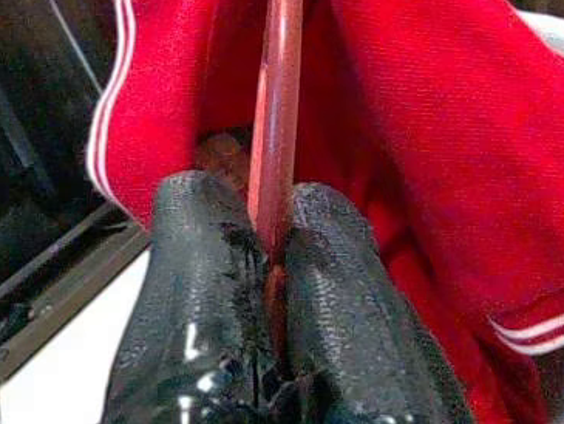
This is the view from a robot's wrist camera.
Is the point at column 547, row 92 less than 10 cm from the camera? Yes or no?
no
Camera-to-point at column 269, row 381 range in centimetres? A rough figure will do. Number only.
6
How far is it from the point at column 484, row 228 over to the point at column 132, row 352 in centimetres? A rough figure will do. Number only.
15
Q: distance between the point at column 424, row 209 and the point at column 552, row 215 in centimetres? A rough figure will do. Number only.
4
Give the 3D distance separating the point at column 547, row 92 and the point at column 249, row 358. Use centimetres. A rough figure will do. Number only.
16
